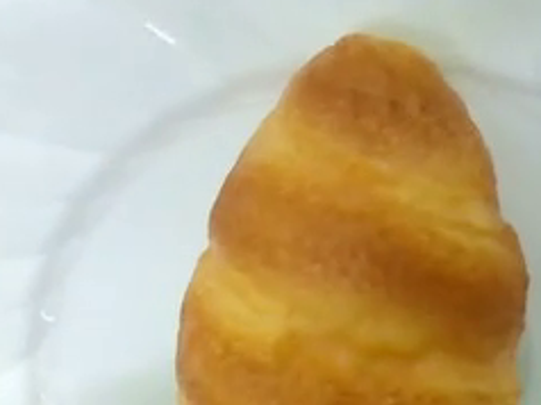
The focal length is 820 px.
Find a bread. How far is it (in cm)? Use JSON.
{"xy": [351, 326], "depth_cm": 10.4}
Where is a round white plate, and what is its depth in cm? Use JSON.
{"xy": [26, 215], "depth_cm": 14.7}
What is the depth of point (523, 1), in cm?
11.9
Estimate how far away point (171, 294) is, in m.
0.149
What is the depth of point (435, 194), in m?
0.106
